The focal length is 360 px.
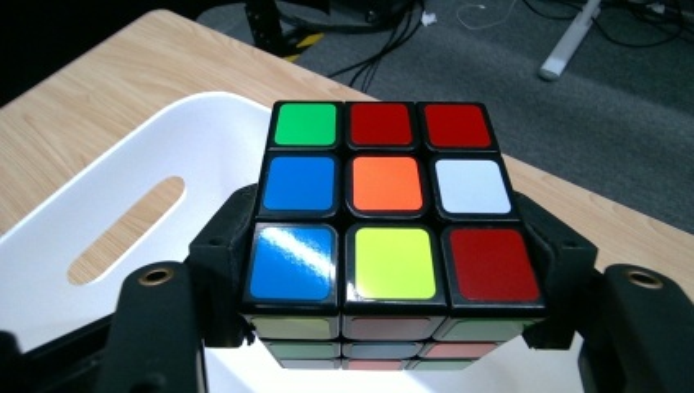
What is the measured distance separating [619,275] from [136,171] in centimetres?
21.9

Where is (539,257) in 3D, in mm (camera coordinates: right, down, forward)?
(42, 13, 76)

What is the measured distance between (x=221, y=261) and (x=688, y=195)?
141.3 centimetres

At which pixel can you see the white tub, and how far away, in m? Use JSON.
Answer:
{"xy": [99, 197], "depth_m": 0.189}

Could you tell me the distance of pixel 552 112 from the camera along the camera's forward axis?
122.0 centimetres

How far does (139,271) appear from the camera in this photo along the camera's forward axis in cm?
6.9

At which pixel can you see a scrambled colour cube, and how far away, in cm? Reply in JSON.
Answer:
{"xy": [385, 210], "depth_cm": 8.3}

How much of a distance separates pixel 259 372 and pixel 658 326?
25.9 cm

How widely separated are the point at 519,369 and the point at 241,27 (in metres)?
1.58

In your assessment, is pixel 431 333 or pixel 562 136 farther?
pixel 562 136

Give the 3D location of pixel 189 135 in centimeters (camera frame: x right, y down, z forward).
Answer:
(-9.5, -3.8, 21.5)

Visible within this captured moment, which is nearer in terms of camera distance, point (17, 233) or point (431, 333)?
point (431, 333)

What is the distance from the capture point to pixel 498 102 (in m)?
1.25

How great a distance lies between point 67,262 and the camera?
0.625ft

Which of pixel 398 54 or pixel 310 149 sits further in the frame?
pixel 398 54

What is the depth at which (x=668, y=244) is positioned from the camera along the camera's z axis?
0.29m

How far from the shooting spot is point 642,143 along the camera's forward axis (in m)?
1.14

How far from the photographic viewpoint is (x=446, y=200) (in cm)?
8.4

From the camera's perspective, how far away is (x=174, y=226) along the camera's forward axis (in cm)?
24.3
